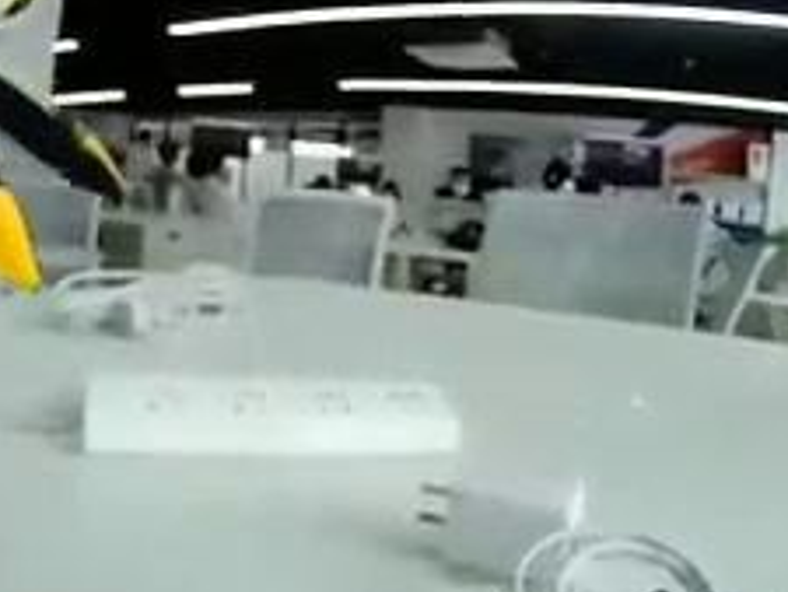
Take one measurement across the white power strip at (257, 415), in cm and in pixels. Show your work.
Physical size ≈ 20.4 cm
Edges: (85, 415), (457, 415)
Apparent size = 457 − 85 = 372 px
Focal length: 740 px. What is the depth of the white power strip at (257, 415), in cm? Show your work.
Depth = focal length × physical size ÷ apparent size = 740 × 20.4 ÷ 372 = 40.6 cm
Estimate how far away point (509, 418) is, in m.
0.495
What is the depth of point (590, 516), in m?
0.327
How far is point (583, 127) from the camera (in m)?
4.503
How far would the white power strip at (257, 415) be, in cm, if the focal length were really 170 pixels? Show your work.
Depth = focal length × physical size ÷ apparent size = 170 × 20.4 ÷ 372 = 9.3 cm
